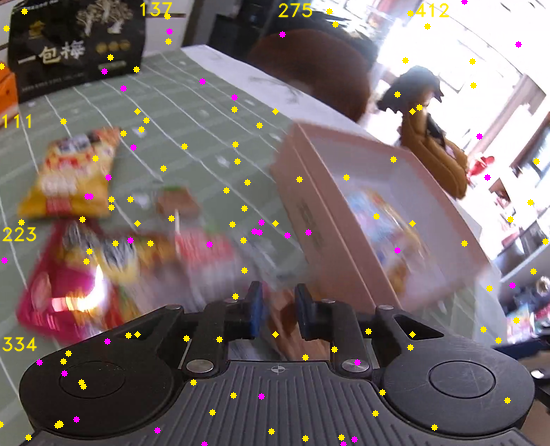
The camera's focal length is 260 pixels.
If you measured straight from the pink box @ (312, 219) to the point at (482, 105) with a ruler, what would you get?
Around 483.3 cm
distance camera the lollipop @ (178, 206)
Around 20.2 cm
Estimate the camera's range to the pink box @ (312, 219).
Around 21.8 cm
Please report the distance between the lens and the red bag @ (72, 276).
Around 12.7 cm
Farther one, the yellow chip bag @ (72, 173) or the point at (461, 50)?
The point at (461, 50)
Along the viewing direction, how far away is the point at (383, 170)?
Around 34.6 cm
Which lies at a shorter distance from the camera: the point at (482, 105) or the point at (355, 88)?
The point at (355, 88)
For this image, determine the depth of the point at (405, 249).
Around 26.1 cm
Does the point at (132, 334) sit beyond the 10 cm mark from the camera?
No
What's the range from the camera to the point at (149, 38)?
Around 91.0 cm
